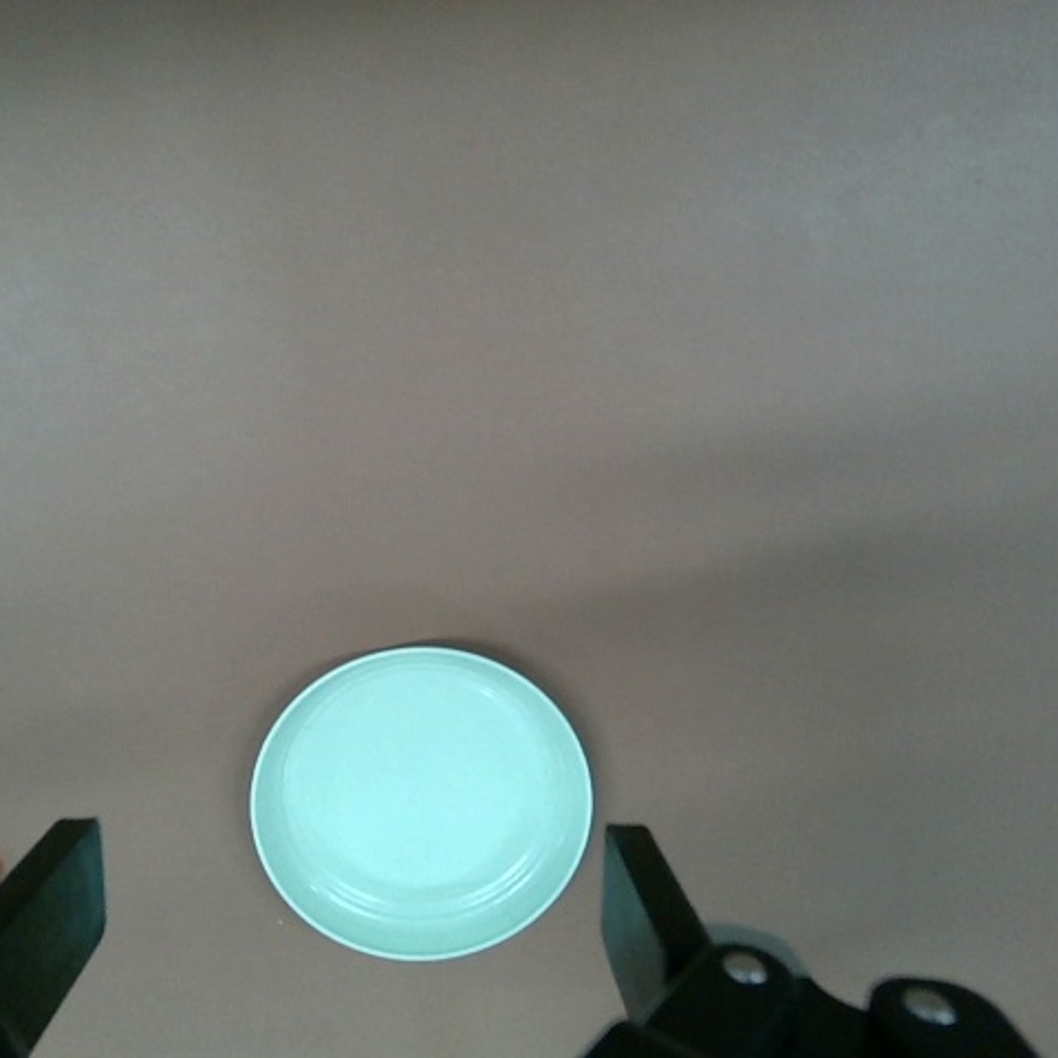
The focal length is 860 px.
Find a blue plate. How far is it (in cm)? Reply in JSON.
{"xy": [424, 792], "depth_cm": 51.5}
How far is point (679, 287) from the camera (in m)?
0.46
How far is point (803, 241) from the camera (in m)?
0.46
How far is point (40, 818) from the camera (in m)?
0.52
